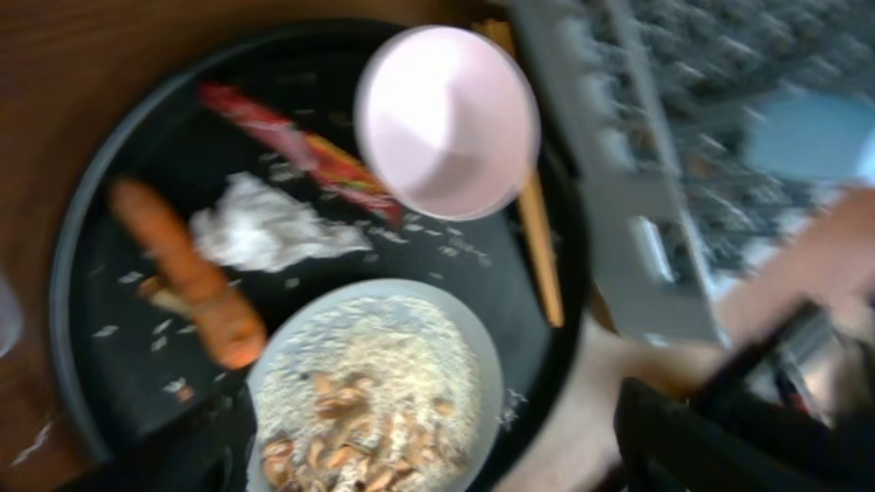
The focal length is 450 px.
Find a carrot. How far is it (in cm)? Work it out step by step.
Position in the image: (226, 319)
Endpoints: (128, 179), (252, 361)
Span in the image = √((252 - 128)² + (361 - 179)²) = 220 px
Physical span ≈ 12.2 cm
Distance = focal length · physical span / span in the image = 450 · 12.2 / 220 = 25.0 cm
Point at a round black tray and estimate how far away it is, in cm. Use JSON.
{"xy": [174, 145], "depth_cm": 25.9}
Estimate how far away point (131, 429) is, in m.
0.259
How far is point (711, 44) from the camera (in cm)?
41.2
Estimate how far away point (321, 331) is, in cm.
29.3
